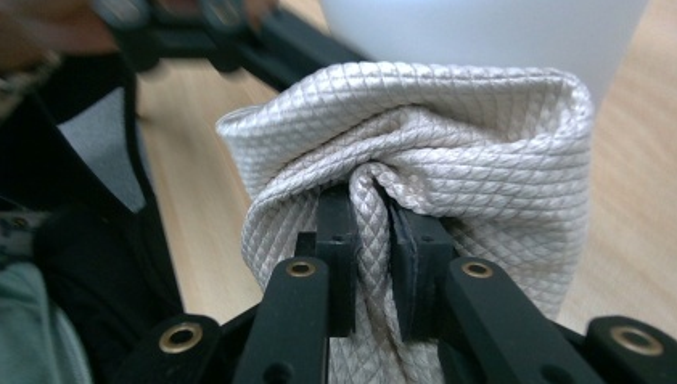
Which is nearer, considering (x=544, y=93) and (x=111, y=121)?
(x=544, y=93)

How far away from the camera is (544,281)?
0.086 meters

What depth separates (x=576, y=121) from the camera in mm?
71

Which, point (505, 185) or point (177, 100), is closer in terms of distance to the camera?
point (505, 185)

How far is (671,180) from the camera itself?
14.5 centimetres

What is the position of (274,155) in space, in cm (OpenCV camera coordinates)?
(-1.5, -0.9, 8.4)

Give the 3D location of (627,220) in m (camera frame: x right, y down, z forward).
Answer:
(0.119, 0.012, 0.143)

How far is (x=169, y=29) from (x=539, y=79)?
83mm

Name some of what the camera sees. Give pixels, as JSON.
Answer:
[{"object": "cylinder", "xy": [480, 31]}]

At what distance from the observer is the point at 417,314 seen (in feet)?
0.236

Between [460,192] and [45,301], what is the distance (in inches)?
11.32

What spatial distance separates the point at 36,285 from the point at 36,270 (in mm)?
14

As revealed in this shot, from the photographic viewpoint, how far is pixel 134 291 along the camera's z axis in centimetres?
25.0

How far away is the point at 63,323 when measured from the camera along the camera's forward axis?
0.230 m

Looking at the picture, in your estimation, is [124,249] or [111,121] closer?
[124,249]

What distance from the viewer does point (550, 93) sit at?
73mm

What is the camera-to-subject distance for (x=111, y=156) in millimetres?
1419

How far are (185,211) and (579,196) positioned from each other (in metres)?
0.209
